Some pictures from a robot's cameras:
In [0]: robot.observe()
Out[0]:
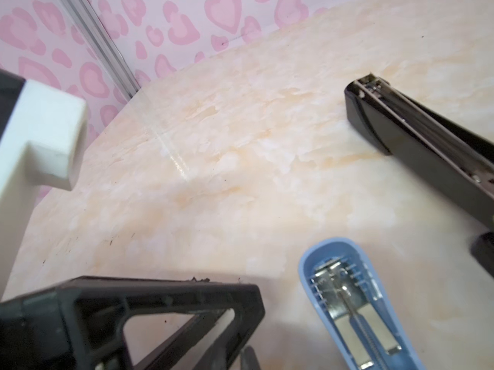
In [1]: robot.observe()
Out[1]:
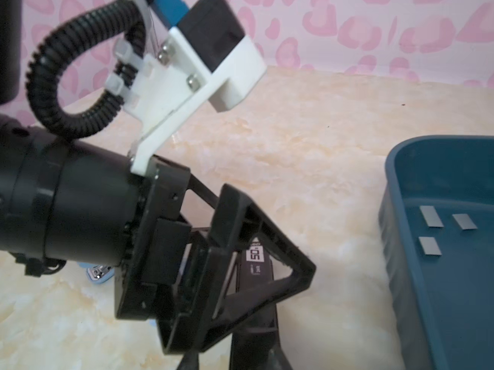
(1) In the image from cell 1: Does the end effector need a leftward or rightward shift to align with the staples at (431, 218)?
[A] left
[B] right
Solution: [B] right
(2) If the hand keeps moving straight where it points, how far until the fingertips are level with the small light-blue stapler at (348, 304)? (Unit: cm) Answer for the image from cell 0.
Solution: 1.5 centimetres
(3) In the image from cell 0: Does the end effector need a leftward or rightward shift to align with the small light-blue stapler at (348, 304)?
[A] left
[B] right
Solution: [B] right
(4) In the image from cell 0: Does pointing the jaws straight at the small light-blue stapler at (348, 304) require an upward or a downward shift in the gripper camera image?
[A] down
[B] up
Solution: [B] up
